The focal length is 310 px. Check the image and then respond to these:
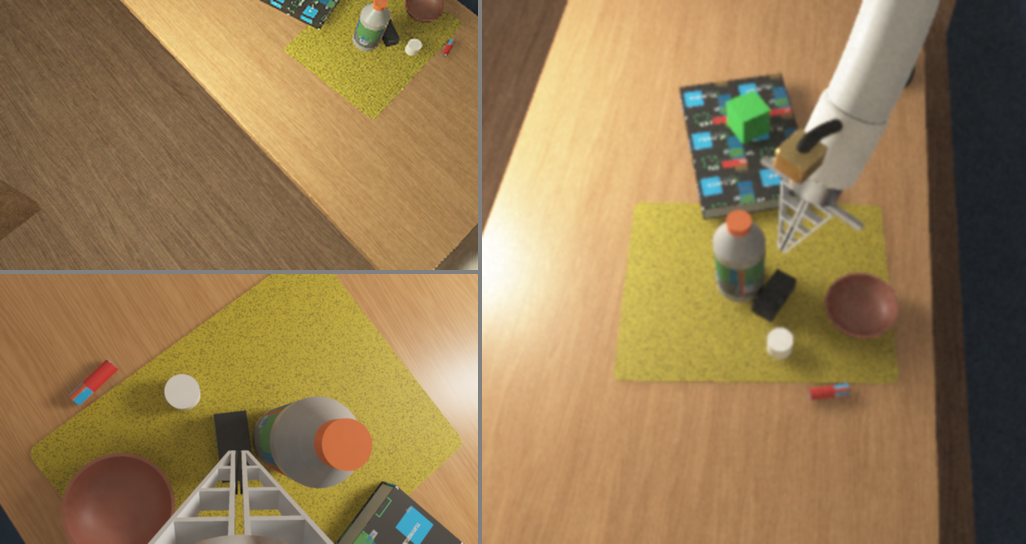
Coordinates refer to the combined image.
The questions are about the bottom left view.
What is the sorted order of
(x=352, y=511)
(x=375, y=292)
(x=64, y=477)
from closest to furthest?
(x=64, y=477) < (x=352, y=511) < (x=375, y=292)

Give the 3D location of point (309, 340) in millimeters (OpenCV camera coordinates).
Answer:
(75, -74, 329)

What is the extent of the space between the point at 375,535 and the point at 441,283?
29.0cm

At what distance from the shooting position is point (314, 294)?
1.095ft

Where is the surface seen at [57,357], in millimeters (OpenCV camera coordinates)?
(-178, -51, 302)

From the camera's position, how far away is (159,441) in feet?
1.000

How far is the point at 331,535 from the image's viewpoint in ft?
1.038

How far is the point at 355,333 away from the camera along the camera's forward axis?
33.6cm

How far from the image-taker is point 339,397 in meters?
0.328

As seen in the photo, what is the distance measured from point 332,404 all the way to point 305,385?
11.5 cm

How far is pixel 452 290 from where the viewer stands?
355 millimetres

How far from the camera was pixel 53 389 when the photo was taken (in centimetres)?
30.0

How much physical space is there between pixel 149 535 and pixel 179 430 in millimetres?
101

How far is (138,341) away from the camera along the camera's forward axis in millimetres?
312

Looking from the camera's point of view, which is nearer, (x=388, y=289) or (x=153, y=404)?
(x=153, y=404)

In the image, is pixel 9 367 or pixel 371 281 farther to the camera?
pixel 371 281

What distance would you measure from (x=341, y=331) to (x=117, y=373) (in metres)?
0.239
